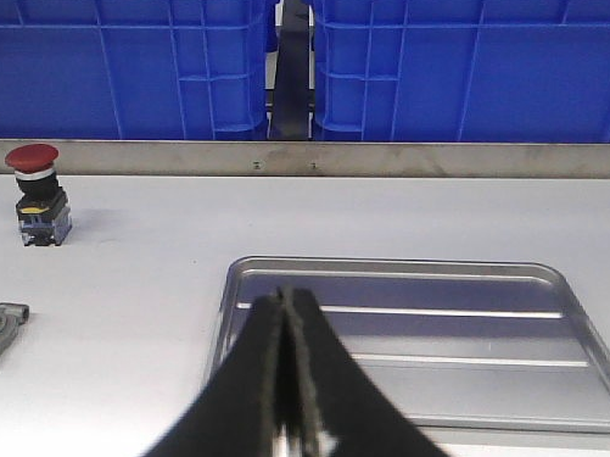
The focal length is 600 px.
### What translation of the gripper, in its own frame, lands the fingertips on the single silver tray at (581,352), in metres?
0.182 to the right, 0.158 down and 0.208 forward

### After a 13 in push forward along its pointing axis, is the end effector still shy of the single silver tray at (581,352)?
No.

